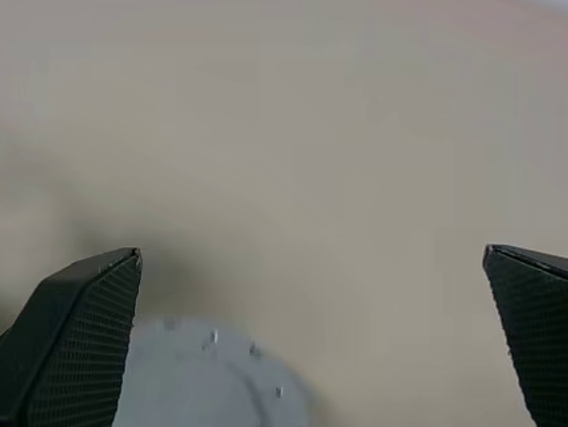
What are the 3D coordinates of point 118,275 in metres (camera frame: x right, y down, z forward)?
(-0.028, 0.011, 0.087)

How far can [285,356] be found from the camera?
218 millimetres

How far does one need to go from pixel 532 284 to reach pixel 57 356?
0.074m

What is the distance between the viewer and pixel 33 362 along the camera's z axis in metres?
0.060

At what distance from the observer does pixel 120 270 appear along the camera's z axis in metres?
0.089

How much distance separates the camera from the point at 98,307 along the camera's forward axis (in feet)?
0.254

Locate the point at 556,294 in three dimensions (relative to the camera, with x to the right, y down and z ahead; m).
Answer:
(0.042, 0.012, 0.082)

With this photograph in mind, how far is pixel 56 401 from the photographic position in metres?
0.063

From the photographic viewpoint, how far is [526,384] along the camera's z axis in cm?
9.2

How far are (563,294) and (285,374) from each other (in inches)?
4.60

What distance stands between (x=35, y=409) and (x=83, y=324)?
15 millimetres

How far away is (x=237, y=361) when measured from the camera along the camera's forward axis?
0.599ft

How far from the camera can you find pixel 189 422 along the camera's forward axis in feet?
0.537

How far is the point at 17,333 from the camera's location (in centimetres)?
6.5

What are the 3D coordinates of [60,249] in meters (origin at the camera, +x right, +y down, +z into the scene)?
(-0.106, 0.017, 0.240)
